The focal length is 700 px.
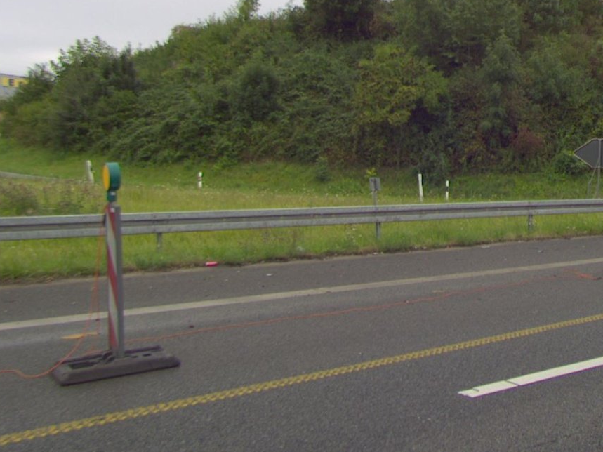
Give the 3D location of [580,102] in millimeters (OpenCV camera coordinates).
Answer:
(14566, -6191, 34497)

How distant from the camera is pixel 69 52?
5691cm

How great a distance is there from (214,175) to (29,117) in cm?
2232

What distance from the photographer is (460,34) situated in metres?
38.2

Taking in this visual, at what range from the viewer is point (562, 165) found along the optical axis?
111ft

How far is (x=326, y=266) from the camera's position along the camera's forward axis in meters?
10.4

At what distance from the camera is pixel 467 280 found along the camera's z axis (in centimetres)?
882

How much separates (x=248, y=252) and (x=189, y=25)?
53.8 m

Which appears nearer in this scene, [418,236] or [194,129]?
[418,236]

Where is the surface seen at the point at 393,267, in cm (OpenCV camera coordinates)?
(136, 59, 1019)

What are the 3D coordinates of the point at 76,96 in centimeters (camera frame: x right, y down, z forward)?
(-1422, -812, 4788)

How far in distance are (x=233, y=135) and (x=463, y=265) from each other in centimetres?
3074

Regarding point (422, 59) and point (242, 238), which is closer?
point (242, 238)

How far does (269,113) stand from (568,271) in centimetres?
3177

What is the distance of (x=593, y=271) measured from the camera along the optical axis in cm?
937

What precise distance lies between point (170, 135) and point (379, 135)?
12.8 metres

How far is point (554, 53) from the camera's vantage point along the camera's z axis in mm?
34768

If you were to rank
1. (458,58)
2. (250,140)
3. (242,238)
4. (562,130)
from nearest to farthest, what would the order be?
(242,238) → (562,130) → (250,140) → (458,58)

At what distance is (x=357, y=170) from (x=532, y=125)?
9359 mm

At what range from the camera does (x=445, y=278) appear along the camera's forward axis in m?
8.98

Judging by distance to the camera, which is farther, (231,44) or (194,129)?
(231,44)

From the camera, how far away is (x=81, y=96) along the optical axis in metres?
47.7

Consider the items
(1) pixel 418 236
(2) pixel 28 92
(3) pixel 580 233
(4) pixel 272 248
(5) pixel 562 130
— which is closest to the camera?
(4) pixel 272 248
